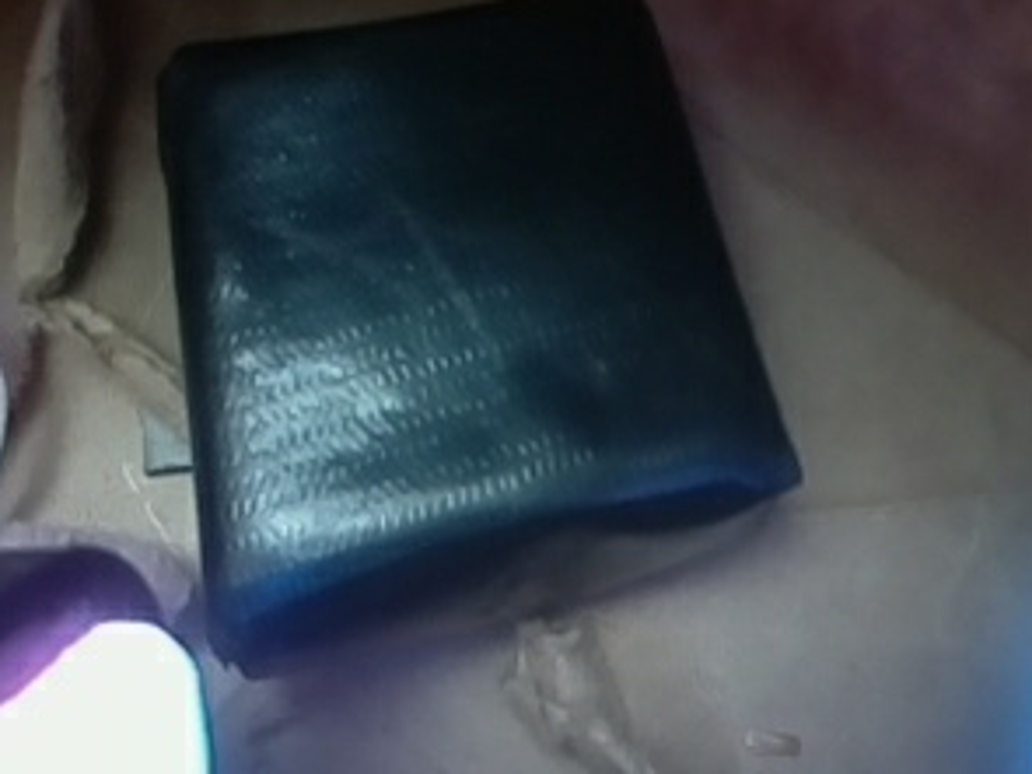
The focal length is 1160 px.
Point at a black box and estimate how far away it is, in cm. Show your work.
Location: (460, 292)
Edges: (186, 371), (711, 200)
Apparent size = sqrt((711 - 186)^2 + (371 - 200)^2) = 552 px
Real size ≈ 4.3 cm
Depth = focal length * real size / apparent size = 1160 * 4.3 / 552 = 9.0 cm
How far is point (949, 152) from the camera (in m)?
0.112
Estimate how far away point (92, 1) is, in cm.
11.3
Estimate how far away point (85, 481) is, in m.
0.097
